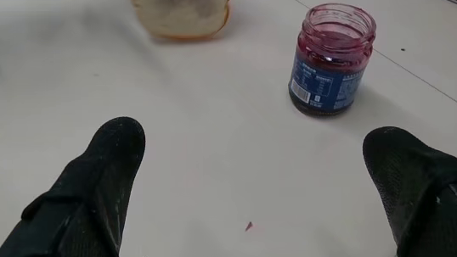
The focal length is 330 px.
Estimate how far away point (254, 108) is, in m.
0.31
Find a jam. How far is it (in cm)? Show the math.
Pixel: (335, 47)
Edges: (321, 115), (342, 4)
Size in pixels = sqrt((342 - 321)^2 + (115 - 4)^2) = 113 px
True size ≈ 9.3 cm
Distance from the camera = focal length * true size / size in pixels = 330 * 9.3 / 113 = 27.2 cm
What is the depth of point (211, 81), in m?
0.33
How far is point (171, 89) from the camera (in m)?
0.33
